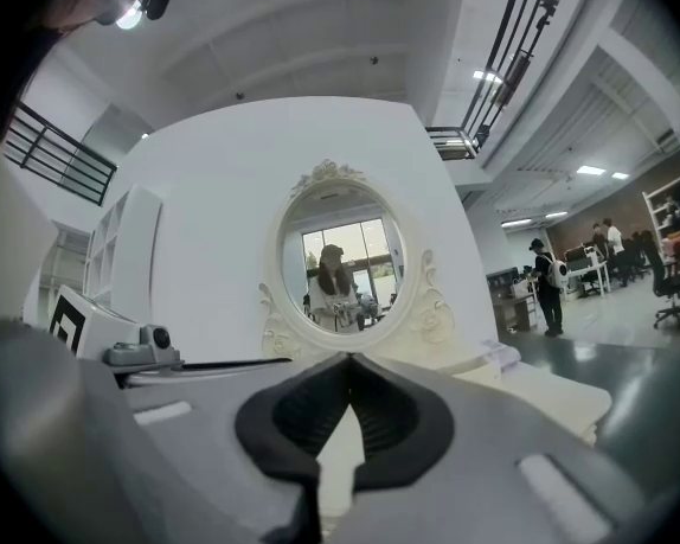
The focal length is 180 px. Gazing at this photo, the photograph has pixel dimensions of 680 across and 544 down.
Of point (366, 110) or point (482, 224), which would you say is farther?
point (482, 224)

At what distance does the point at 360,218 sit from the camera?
0.67 m

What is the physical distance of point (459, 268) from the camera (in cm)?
55.9

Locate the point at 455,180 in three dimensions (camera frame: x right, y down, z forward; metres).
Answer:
(1.656, -1.319, 2.104)

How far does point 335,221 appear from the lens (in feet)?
2.25

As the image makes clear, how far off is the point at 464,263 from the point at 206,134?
1.57 m

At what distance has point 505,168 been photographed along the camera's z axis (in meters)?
1.69

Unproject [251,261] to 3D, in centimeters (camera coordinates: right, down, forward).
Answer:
(-33.7, -3.9, 64.7)

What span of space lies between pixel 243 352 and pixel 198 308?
26.6 centimetres

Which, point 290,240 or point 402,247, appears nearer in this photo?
point 402,247

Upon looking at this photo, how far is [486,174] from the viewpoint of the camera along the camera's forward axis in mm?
2006

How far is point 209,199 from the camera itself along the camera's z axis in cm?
70.4

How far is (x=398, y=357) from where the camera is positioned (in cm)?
52.8

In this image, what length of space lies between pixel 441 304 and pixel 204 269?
0.91m

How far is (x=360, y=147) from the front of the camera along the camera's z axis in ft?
2.25

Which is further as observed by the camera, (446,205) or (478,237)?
(478,237)

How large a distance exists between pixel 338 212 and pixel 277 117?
2.359ft

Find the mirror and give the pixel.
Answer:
[340,266]
